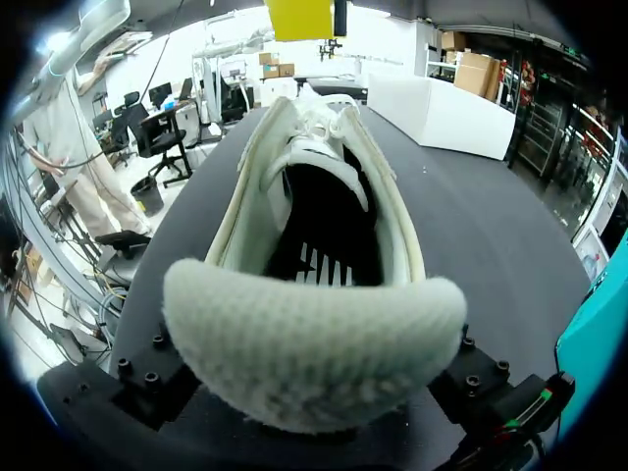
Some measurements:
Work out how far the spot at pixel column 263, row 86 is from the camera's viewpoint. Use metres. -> 2.792 metres.
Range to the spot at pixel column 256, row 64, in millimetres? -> 2841 millimetres.
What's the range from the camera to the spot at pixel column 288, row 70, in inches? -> 114.4 inches.
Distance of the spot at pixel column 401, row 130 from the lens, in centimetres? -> 41.7 centimetres.
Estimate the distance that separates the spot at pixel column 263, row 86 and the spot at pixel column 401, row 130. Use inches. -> 134.2 inches.
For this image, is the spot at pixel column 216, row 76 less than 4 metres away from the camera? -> Yes.
